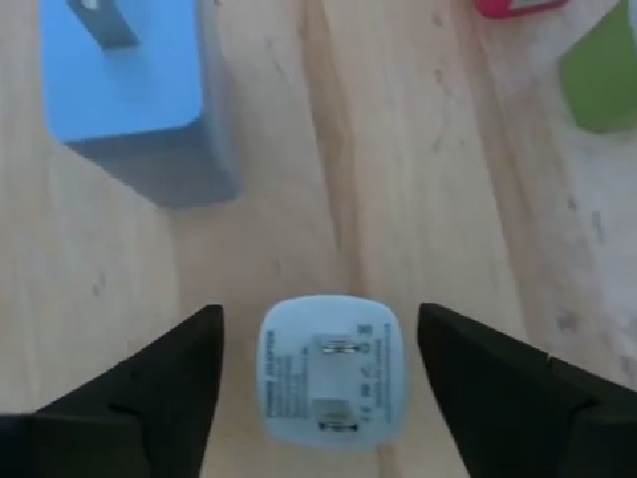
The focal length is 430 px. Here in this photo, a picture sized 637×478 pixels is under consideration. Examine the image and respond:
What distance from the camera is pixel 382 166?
12.7 centimetres

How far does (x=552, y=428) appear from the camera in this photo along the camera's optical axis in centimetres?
6.4

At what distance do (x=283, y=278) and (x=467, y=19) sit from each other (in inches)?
3.82

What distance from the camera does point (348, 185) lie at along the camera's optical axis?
0.412 ft

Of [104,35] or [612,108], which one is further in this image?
[612,108]

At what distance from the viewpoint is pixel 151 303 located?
0.385 ft

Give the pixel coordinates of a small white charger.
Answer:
(331, 368)

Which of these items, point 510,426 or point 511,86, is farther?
point 511,86

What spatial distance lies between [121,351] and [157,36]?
84mm

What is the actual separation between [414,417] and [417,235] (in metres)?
0.05

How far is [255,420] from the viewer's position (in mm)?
114

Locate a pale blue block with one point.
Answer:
(134, 92)

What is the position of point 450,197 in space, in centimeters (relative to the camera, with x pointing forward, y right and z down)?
(12.7, 3.7, -1.2)

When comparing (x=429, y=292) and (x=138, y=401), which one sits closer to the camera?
(x=138, y=401)

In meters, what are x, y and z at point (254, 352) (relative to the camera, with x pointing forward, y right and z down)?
(0.117, -0.018, 0.031)

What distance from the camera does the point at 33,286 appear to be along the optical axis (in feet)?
0.38

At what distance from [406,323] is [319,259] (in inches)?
1.17

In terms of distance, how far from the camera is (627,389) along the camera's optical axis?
0.07m

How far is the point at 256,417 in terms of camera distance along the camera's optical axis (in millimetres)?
114
